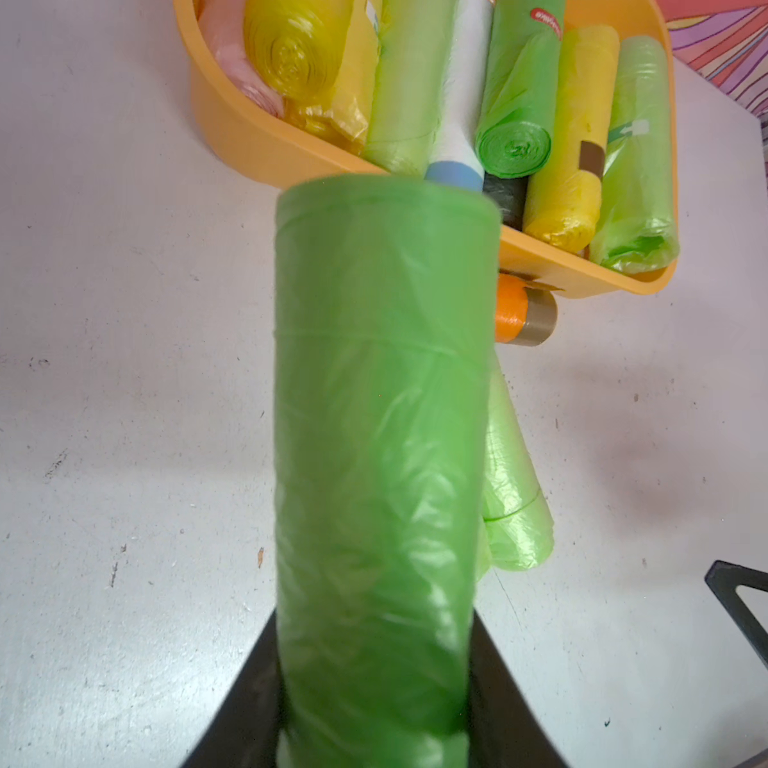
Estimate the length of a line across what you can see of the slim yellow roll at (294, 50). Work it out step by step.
Real size ≈ 4.3 cm
Edge pixels: (245, 50), (343, 50)
Size in the image = 343 - 245 = 98 px
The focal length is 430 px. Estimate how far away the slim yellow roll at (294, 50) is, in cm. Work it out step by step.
Depth = focal length · real size / size in the image = 430 · 4.3 / 98 = 18.9 cm
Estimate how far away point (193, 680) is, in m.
0.210
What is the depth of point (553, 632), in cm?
31.9
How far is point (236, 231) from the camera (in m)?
0.243
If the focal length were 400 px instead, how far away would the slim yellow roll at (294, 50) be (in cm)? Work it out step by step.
Depth = focal length · real size / size in the image = 400 · 4.3 / 98 = 17.6 cm
